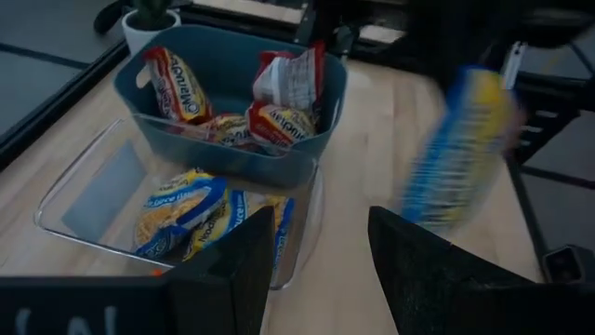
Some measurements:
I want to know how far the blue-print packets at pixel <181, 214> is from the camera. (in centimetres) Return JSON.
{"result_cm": 26.9}

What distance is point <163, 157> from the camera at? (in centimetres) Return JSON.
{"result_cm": 41.3}

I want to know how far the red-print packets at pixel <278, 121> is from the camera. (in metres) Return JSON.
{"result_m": 0.382}

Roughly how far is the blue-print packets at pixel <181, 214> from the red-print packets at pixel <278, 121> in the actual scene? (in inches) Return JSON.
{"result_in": 6.7}

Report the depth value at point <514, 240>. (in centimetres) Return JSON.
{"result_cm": 41.8}

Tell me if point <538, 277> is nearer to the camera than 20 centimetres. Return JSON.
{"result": false}

